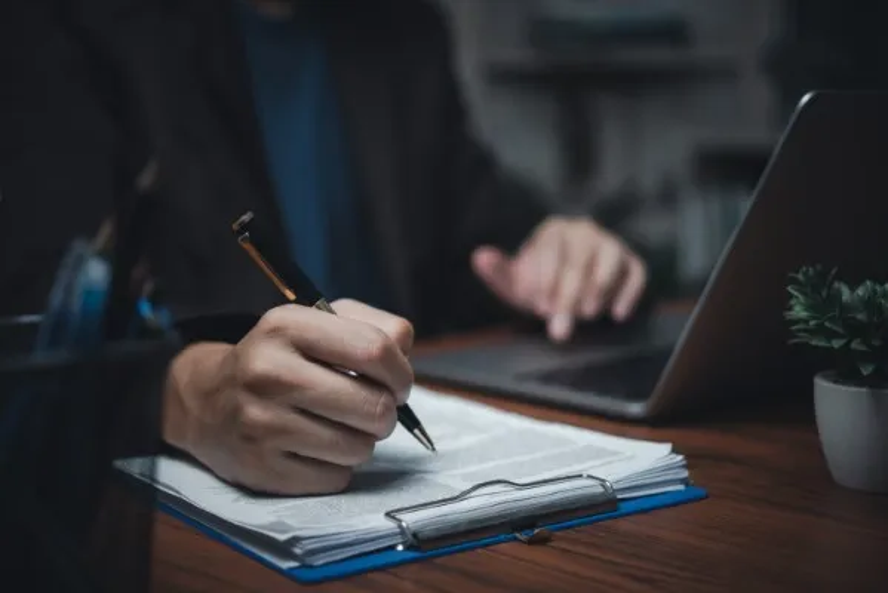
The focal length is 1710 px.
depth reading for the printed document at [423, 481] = 78.9 centimeters
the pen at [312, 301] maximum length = 14.2 centimeters
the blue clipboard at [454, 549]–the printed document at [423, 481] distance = 7.0 centimeters
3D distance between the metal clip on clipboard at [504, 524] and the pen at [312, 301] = 14.2 centimeters
